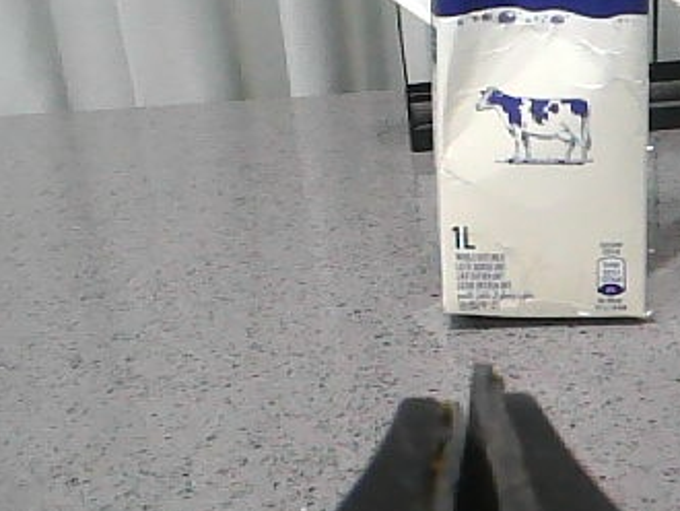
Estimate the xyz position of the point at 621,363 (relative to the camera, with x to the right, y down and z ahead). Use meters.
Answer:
(0.094, 0.037, 0.332)

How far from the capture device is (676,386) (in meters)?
0.315

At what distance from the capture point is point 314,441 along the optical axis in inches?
12.39

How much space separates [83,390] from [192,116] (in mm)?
418

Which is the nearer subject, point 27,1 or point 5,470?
point 5,470

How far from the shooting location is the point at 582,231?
346 millimetres

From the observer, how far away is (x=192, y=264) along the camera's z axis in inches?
18.64

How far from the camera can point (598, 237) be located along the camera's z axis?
346mm

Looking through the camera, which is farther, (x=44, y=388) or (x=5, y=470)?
(x=44, y=388)

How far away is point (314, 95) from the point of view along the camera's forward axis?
0.787 metres

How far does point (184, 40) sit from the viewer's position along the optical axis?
79.1cm

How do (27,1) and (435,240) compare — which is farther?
(27,1)

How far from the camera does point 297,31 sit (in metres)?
0.772

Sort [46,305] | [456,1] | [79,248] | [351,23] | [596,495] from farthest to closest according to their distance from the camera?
[351,23] > [79,248] > [46,305] > [456,1] > [596,495]

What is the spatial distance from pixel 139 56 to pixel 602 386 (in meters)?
0.569

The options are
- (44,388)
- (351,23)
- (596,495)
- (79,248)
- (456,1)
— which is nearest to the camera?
(596,495)

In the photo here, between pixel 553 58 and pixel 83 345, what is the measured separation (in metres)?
0.210

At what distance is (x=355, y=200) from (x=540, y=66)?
21.4 centimetres

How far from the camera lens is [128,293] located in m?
0.448

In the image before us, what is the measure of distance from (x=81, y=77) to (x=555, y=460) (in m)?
0.768

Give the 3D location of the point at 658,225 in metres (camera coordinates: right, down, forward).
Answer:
(0.144, -0.013, 0.446)

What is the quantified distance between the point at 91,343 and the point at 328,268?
103mm

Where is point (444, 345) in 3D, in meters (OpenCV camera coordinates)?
(0.037, 0.032, 0.363)
